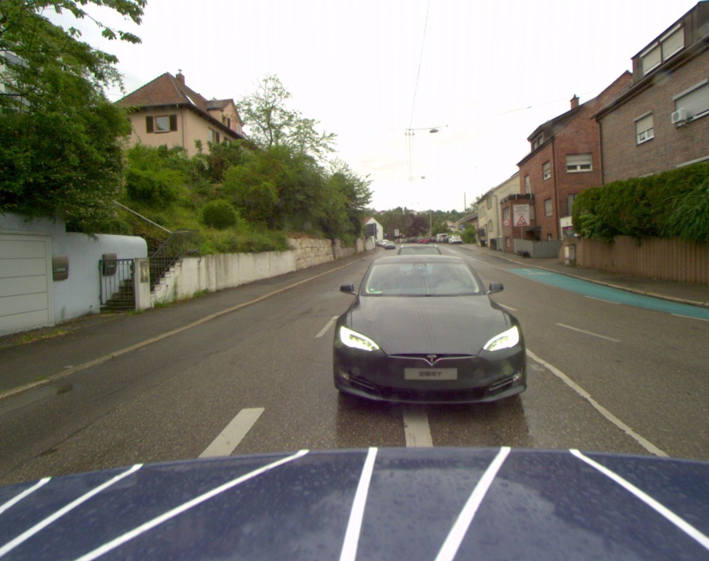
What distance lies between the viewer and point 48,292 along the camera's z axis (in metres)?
9.60

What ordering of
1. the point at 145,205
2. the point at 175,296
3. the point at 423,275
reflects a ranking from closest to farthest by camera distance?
1. the point at 423,275
2. the point at 175,296
3. the point at 145,205

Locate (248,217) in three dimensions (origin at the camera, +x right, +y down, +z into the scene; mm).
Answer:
(-5521, -3353, 20798)

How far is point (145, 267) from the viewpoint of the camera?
11.6m

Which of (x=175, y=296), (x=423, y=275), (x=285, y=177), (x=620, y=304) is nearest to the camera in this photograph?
(x=423, y=275)

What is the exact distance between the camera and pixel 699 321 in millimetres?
8395

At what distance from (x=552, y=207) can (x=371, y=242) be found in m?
42.2

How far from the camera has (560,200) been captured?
26983 millimetres

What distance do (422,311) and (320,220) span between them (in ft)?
102

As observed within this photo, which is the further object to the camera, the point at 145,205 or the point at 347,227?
the point at 347,227

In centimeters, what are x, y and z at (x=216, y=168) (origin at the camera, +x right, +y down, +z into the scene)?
(-884, -724, 2535)

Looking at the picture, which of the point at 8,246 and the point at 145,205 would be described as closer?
the point at 8,246

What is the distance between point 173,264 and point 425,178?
33311 millimetres

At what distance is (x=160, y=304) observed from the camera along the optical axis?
11.9 meters

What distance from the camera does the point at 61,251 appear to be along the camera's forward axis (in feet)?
33.0

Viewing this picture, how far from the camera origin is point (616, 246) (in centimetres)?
1612

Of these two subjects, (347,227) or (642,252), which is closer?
(642,252)

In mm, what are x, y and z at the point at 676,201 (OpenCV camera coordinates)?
(10470, -2550, 12046)

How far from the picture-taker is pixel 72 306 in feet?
34.1

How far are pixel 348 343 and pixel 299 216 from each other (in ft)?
89.9

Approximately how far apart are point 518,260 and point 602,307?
18.5m

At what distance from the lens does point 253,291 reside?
16.0 meters

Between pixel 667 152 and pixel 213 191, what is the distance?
23.0 metres
